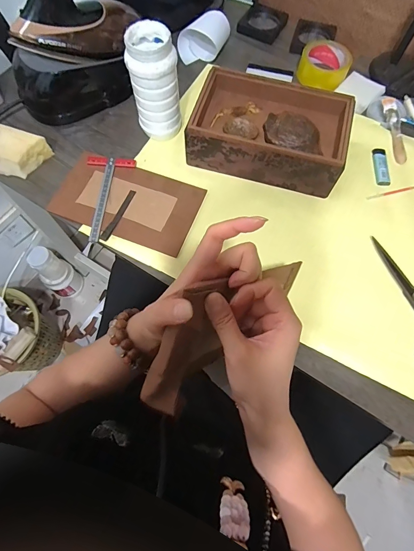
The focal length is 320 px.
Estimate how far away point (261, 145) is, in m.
0.523
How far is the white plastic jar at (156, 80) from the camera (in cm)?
53.4
